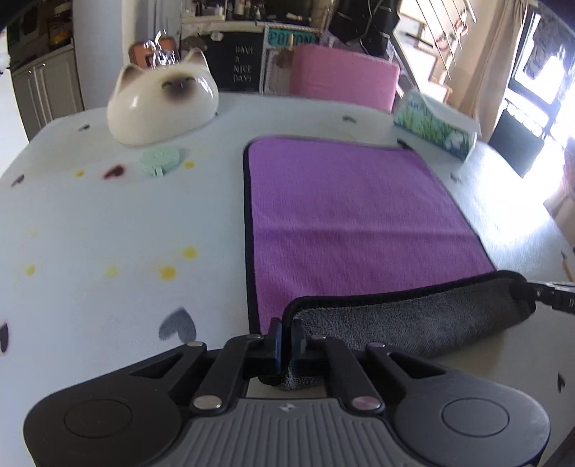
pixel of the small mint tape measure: (160, 160)
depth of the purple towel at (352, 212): 27.0 cm
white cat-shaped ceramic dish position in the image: (164, 104)
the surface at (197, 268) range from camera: 20.9 cm
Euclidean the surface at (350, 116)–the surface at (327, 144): 16.6 cm
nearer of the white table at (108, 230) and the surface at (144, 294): the surface at (144, 294)
